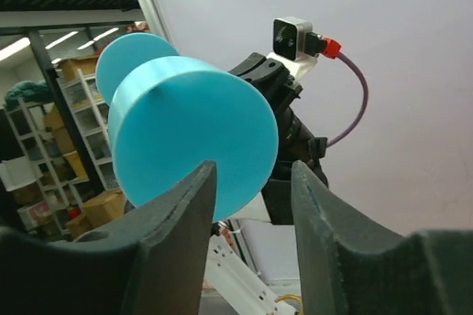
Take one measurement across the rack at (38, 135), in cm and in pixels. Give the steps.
Real size ~ 138.3 cm
Edge pixels: (18, 103), (67, 206)
Apparent size = sqrt((67 - 18)**2 + (206 - 103)**2) = 114 px
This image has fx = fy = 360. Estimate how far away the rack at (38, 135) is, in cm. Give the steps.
Depth = focal length * real size / apparent size = 360 * 138.3 / 114 = 436.7 cm
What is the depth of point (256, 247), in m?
0.940
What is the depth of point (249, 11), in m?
0.761
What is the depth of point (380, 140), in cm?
73.1
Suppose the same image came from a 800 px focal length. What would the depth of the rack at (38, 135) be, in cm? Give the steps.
Depth = focal length * real size / apparent size = 800 * 138.3 / 114 = 970.5 cm
